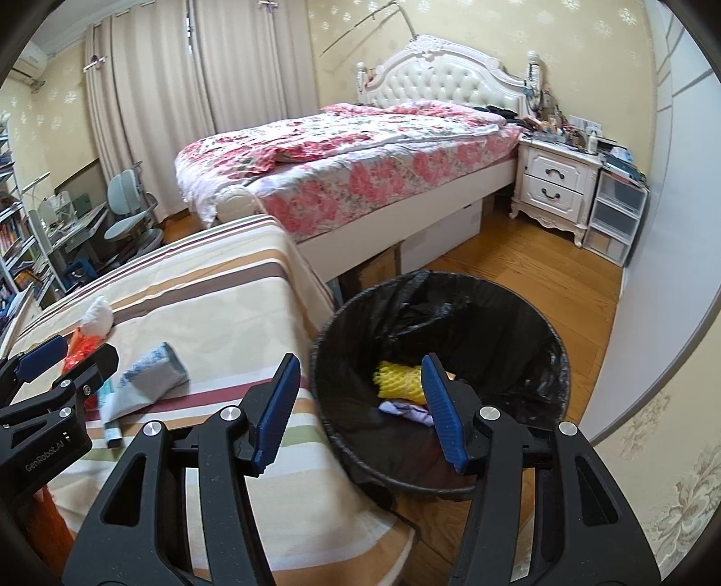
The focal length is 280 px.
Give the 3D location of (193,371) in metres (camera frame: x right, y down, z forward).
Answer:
(-0.135, 0.064, 0.186)

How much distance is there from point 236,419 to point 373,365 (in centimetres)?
29.6

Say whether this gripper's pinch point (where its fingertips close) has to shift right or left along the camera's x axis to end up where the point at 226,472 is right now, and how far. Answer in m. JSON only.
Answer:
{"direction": "left", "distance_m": 0.033}

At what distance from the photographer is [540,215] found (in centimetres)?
142.9

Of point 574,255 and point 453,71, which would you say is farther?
point 453,71

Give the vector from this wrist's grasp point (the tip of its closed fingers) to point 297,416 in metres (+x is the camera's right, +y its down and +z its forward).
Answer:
(-0.042, 0.043, 0.031)

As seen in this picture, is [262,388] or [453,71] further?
[453,71]

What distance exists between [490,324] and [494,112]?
175.9cm

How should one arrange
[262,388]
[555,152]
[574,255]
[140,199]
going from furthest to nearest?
[140,199]
[574,255]
[555,152]
[262,388]

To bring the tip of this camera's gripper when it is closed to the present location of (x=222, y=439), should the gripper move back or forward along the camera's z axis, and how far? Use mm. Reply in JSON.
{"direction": "back", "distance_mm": 68}

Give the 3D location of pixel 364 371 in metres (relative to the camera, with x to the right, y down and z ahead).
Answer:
(0.004, 0.104, 0.349)

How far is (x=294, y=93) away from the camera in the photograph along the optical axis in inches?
97.41

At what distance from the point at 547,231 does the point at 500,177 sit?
488 mm

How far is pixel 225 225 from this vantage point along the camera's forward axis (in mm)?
408

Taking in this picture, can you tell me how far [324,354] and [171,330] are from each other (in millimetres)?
164

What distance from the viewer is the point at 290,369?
0.342 feet

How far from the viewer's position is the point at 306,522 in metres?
0.107

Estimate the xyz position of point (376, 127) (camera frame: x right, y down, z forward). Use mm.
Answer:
(60, -682, 1015)

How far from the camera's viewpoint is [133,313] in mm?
251

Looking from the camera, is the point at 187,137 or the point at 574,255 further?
the point at 187,137

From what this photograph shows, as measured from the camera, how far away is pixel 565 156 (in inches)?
43.37

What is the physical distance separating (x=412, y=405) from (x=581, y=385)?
81.9 cm

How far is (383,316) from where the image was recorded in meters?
0.347

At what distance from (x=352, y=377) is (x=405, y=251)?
89.4 cm

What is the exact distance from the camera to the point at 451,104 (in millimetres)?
1472

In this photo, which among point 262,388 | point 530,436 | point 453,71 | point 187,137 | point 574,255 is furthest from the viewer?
point 187,137

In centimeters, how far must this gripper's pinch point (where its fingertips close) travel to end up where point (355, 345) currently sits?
21.1
